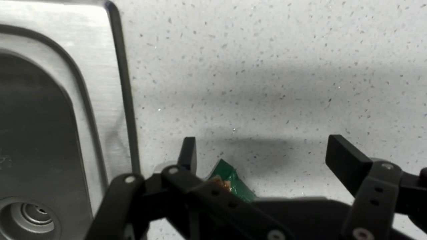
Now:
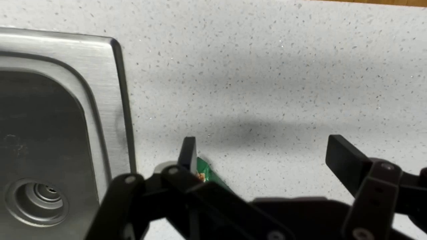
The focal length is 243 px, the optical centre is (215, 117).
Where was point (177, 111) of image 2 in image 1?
[194, 100]
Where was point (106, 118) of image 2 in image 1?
[102, 112]
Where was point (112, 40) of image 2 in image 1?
[107, 2]
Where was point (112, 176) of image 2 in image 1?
hidden
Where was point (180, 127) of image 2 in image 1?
[198, 122]
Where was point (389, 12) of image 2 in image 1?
out of view
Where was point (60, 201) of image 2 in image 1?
[52, 223]
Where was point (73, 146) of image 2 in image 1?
[65, 156]
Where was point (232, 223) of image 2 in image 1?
on the gripper
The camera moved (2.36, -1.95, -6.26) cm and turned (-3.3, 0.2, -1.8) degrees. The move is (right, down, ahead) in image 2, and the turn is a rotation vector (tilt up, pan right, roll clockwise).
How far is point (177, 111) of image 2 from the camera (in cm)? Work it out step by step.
In image 1: (194, 100)
Lens distortion: small
Without the rotation = (194, 100) rotated by (3.3, -0.2, 1.8) degrees = (194, 85)
Shift in y = 85 − 111 = -26 px
Pixels from centre = 85 − 117 = -32 px
Depth = (focal length × move down − pixels from centre × move ahead) ÷ shift = (243 × (-1.95) − (-32) × (-6.26)) ÷ (-26) = (-473.85 − 200.32) ÷ (-26) = -674.17 ÷ (-26) = 25.9 cm
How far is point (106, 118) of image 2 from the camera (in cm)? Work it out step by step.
In image 1: (102, 112)
Lens distortion: small
Without the rotation = (102, 112) rotated by (3.3, -0.2, 1.8) degrees = (101, 94)
Shift in y = 94 − 118 = -24 px
Pixels from centre = 94 − 117 = -23 px
Depth = (focal length × move down − pixels from centre × move ahead) ÷ shift = (243 × (-1.95) − (-23) × (-6.26)) ÷ (-24) = (-473.85 − 143.98) ÷ (-24) = -617.83 ÷ (-24) = 25.7 cm
